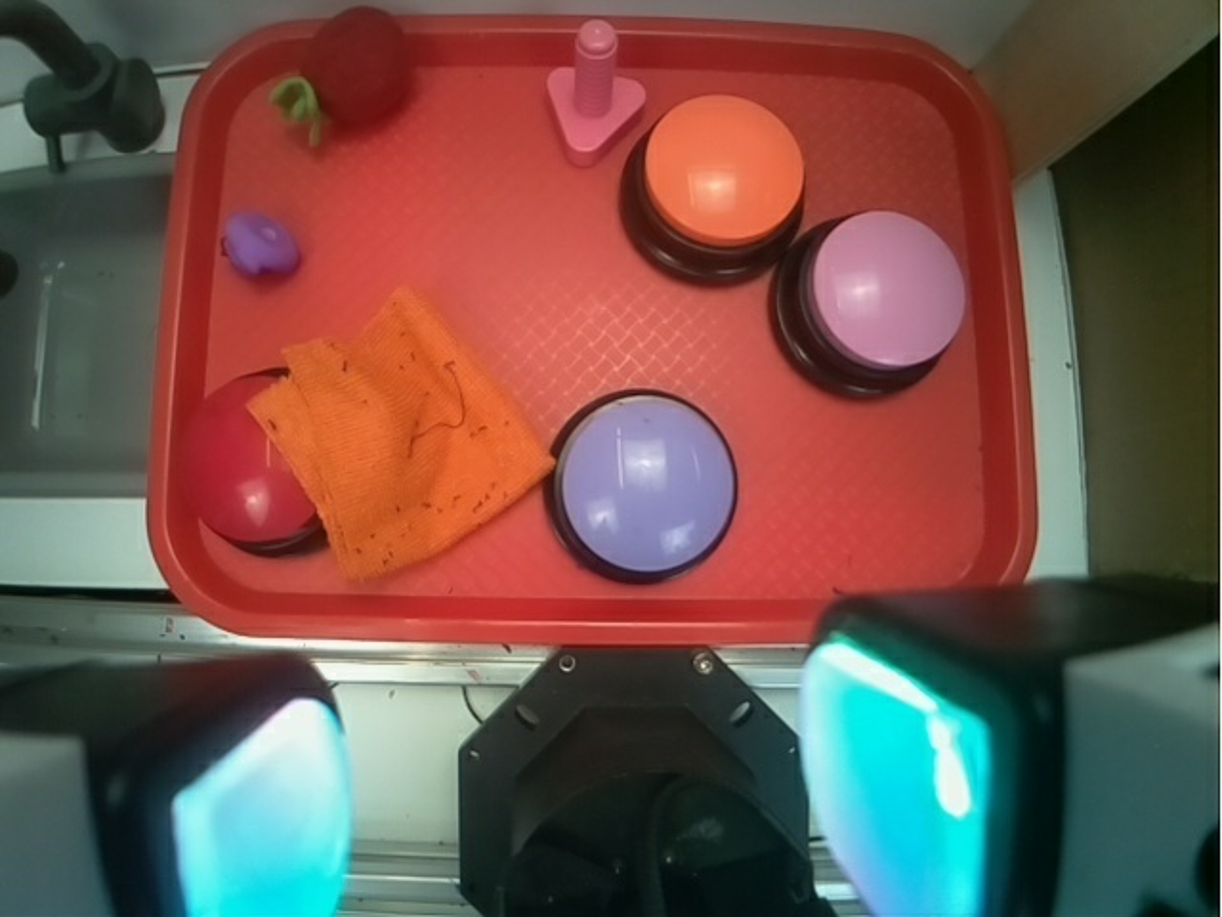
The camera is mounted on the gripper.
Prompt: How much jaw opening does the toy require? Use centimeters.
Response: 3.2 centimetres

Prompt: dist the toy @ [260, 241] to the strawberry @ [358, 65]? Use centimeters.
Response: 9.2 centimetres

